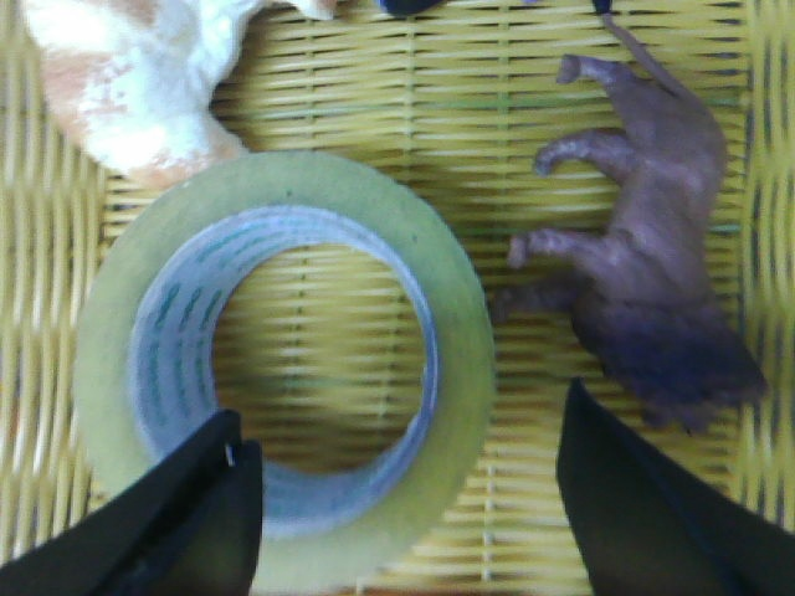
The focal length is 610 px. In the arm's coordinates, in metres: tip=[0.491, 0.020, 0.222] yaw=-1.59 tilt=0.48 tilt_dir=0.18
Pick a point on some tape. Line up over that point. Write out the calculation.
Tape: at (167, 279)
Where the gripper would land: (423, 426)
Gap right in the image ≈ -0.067 m
Gap up in the image ≈ 0.039 m
Image right, in the arm's axes = (cos(yaw), sin(yaw)) = (cos(-1.59), sin(-1.59)) = (-0.019, -1.000)
Image up, in the arm's axes = (-sin(yaw), cos(yaw)) = (1.000, -0.019)
Move = gap right × image right + gap up × image up = -0.067 × (-0.019, -1.000) + 0.039 × (1.000, -0.019) = (0.040, 0.066) m
Target = tip + move = (0.491, 0.020) + (0.040, 0.066) = (0.531, 0.086) m
Length of the move = √(0.040² + 0.066²) = 0.077 m
Lined up to begin with (within 0.02 m)? 0.077 ≥ 0.02, so no
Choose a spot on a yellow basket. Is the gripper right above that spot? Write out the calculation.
Yellow basket: at (442, 98)
Where the gripper would land: (423, 426)
Gap right in the image ≈ 0.006 m
Gap up in the image ≈ 0.103 m
Image right, in the arm's axes = (cos(yaw), sin(yaw)) = (cos(-1.59), sin(-1.59)) = (-0.019, -1.000)
Image up, in the arm's axes = (-sin(yaw), cos(yaw)) = (1.000, -0.019)
Move = gap right × image right + gap up × image up = 0.006 × (-0.019, -1.000) + 0.103 × (1.000, -0.019) = (0.103, -0.008) m
Target = tip + move = (0.491, 0.020) + (0.103, -0.008) = (0.594, 0.012) m
Length of the move = √(0.103² + (-0.008)²) = 0.103 m
Lined up (within 0.02 m)? 0.103 ≥ 0.02, so no
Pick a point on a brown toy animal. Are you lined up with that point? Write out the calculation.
Brown toy animal: at (639, 298)
Where the gripper would land: (423, 426)
Gap right in the image ≈ 0.059 m
Gap up in the image ≈ 0.032 m
Image right, in the arm's axes = (cos(yaw), sin(yaw)) = (cos(-1.59), sin(-1.59)) = (-0.019, -1.000)
Image up, in the arm's axes = (-sin(yaw), cos(yaw)) = (1.000, -0.019)
Move = gap right × image right + gap up × image up = 0.059 × (-0.019, -1.000) + 0.032 × (1.000, -0.019) = (0.031, -0.060) m
Target = tip + move = (0.491, 0.020) + (0.031, -0.060) = (0.522, -0.040) m
Length of the move = √(0.031² + (-0.060)²) = 0.068 m
Lined up (within 0.02 m)? 0.068 ≥ 0.02, so no
